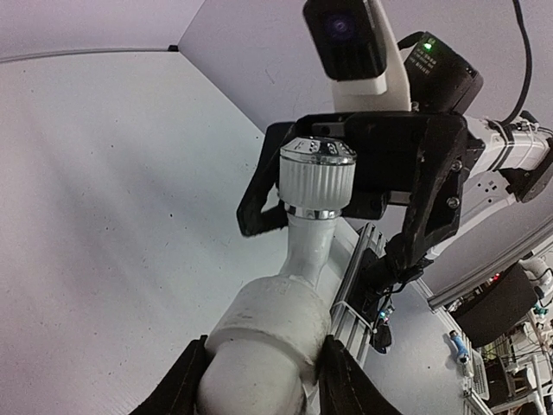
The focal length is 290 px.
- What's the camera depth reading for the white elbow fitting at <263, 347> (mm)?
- I'd say 74mm.
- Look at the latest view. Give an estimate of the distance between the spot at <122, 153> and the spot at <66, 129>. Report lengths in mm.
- ~98mm
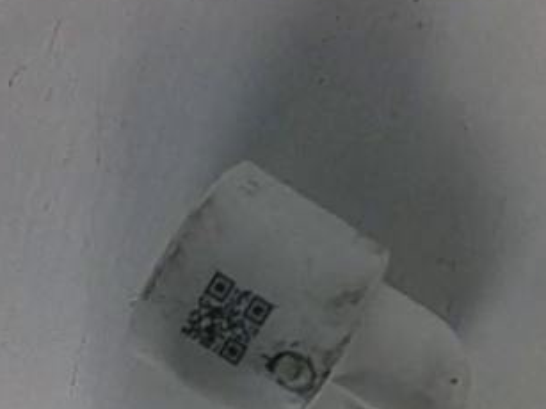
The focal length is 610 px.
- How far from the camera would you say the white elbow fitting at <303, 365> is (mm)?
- 81mm, roughly.
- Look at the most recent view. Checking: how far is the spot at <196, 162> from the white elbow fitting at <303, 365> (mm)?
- Looks like 54mm.
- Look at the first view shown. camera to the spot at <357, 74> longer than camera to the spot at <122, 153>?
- no
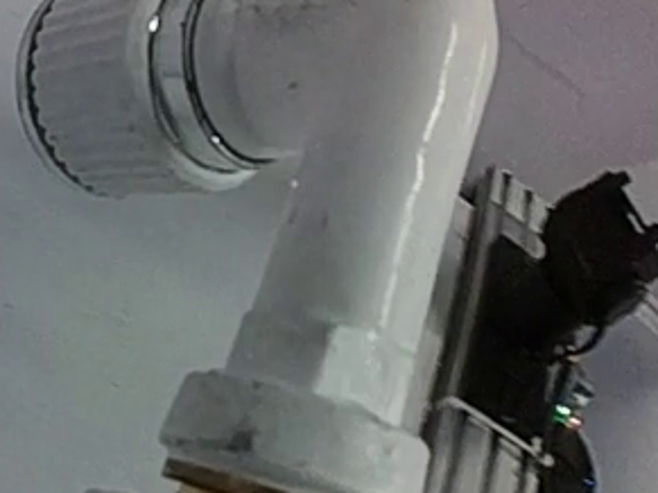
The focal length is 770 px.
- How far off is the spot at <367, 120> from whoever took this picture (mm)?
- The depth is 81mm.
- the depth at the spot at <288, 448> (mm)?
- It's 66mm away.
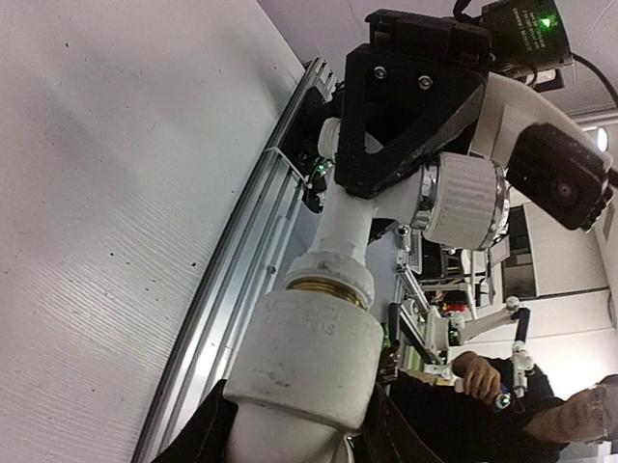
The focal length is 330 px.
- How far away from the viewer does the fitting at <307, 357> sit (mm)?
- Roughly 68mm from the viewpoint.
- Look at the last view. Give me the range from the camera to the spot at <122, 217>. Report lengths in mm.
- 290mm, roughly.
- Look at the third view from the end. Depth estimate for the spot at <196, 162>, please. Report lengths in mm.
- Roughly 121mm from the viewpoint.
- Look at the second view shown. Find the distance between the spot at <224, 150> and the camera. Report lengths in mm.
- That's 120mm.
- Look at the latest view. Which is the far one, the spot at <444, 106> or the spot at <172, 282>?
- The spot at <172, 282> is more distant.
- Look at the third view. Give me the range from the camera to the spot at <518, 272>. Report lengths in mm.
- 604mm, roughly.
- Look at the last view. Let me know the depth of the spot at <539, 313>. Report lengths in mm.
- 3981mm, roughly.
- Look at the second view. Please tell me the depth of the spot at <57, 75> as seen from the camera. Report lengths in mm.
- About 127mm from the camera.
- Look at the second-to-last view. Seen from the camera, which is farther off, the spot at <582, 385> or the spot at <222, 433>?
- Probably the spot at <582, 385>.
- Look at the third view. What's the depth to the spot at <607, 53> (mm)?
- Roughly 643mm.
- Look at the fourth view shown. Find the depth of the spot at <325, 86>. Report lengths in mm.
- It's roughly 652mm from the lens.
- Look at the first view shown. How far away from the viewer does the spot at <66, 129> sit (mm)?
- Depth: 361mm.
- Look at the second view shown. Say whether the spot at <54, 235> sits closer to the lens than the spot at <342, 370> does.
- no
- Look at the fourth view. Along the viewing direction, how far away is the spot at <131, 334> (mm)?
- About 278mm.
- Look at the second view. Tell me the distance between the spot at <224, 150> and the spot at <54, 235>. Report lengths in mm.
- They're about 44mm apart.
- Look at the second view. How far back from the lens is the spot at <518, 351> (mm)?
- It's about 111mm away.
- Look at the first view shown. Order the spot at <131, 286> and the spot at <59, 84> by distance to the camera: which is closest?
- The spot at <131, 286> is nearer the lens.
